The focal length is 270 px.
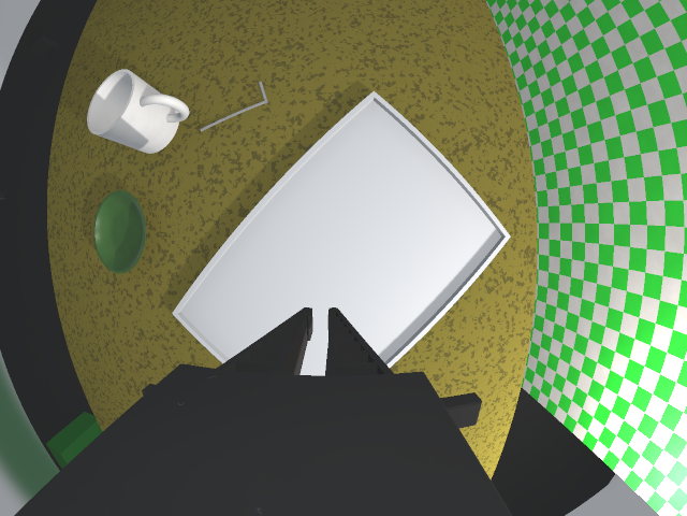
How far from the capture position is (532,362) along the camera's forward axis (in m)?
0.573

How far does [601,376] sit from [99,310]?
877mm

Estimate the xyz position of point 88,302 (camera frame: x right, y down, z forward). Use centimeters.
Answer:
(-36.1, 6.3, 25.8)

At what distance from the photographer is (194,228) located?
25.4 centimetres

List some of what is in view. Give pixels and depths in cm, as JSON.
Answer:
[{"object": "bowl", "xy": [119, 231], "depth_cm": 24.6}, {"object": "mug", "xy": [136, 116], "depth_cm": 17.2}, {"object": "tray", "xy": [349, 244], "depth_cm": 25.8}, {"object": "hex key", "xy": [242, 111], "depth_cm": 23.9}]

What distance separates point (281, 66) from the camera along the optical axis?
238 millimetres

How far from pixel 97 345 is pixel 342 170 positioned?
0.420 m

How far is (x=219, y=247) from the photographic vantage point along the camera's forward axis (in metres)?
0.257

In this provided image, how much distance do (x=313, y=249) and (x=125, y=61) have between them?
0.398 metres

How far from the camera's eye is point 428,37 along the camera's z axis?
0.237m

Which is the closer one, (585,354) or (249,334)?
(249,334)

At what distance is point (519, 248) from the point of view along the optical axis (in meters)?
0.268

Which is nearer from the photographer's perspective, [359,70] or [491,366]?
[359,70]

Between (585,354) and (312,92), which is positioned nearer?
(312,92)

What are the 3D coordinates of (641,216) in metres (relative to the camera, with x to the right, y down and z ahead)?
(0.502, -0.070, 0.249)

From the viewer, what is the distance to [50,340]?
1.210 m

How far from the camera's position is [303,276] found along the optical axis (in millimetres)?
260

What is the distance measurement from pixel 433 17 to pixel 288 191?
294 mm
